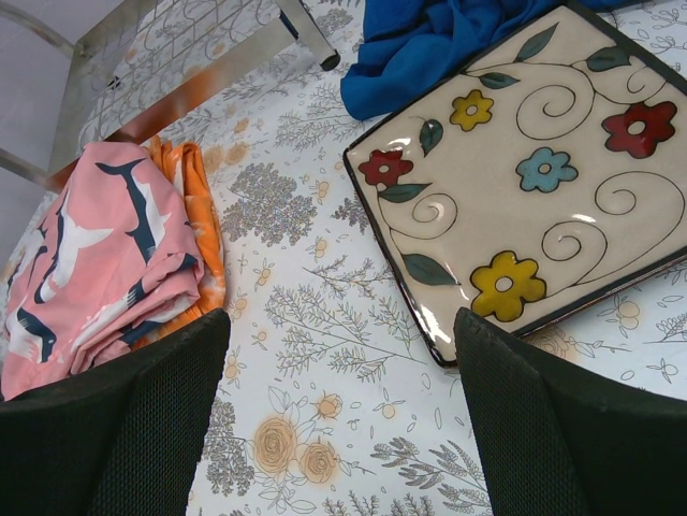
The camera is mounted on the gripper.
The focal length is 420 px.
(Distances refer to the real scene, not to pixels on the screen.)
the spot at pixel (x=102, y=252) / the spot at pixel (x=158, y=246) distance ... 6.5 cm
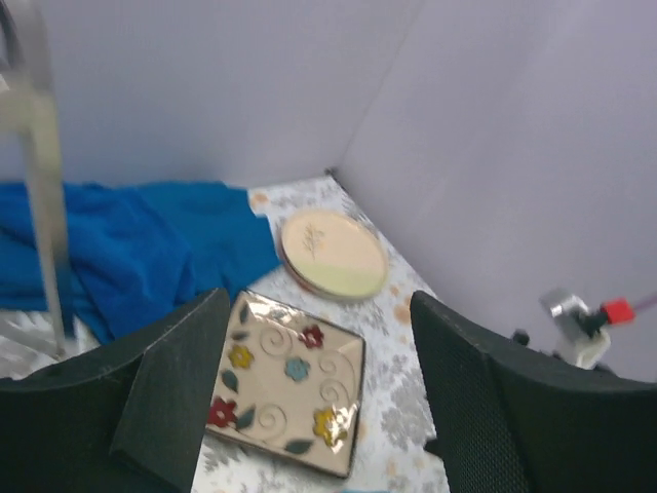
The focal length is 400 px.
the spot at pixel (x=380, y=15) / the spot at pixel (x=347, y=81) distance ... 12.4 cm
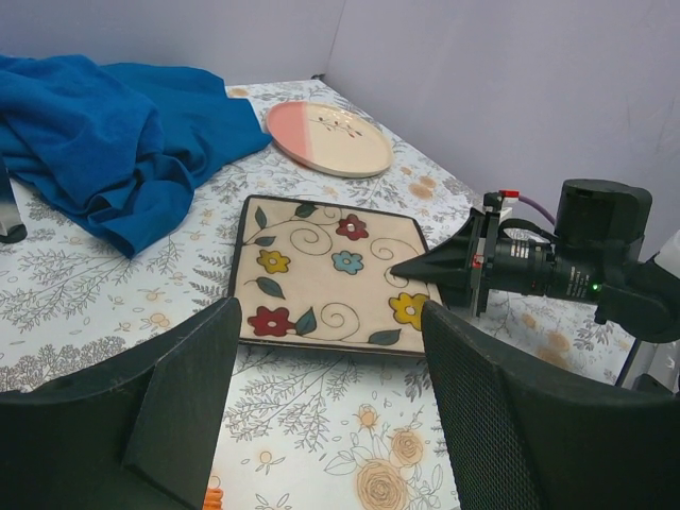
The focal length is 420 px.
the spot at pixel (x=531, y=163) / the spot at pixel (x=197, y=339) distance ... 67.8 cm
